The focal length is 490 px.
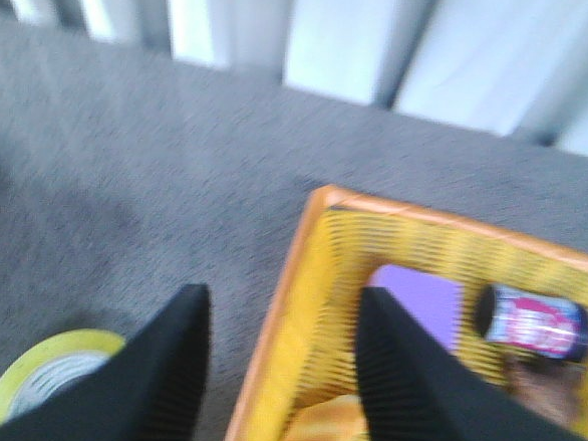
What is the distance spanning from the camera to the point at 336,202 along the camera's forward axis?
16.16 inches

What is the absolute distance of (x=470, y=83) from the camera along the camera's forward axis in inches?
19.68

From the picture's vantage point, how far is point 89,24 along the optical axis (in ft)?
1.78

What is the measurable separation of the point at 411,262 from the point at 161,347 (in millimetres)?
367

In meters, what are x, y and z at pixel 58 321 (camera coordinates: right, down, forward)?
(-0.192, 0.082, 0.406)

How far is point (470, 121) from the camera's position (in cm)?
54.6

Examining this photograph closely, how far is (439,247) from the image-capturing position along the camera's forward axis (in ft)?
1.39

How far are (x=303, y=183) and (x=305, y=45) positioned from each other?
0.15m

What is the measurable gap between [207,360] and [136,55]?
50.6 centimetres

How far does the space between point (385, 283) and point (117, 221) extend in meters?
0.25

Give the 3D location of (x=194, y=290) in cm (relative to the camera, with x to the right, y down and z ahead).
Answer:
(-2.2, 1.5, 10.9)

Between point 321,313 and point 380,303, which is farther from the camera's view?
point 321,313

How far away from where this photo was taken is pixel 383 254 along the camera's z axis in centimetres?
42.9

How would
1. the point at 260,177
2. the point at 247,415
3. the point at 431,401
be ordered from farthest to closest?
the point at 260,177 → the point at 247,415 → the point at 431,401

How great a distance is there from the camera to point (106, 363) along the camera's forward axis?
0.08 meters

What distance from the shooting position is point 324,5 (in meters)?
0.47

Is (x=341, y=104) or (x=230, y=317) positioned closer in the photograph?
(x=230, y=317)

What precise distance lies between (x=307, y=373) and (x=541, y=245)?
0.22 metres

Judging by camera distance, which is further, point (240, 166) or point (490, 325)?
point (240, 166)

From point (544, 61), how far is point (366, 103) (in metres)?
0.17

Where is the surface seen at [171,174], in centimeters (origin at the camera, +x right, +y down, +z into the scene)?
(-12.0, -4.5, 47.9)

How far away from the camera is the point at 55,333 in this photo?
1.321 ft

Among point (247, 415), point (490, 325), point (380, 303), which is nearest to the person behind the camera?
point (380, 303)
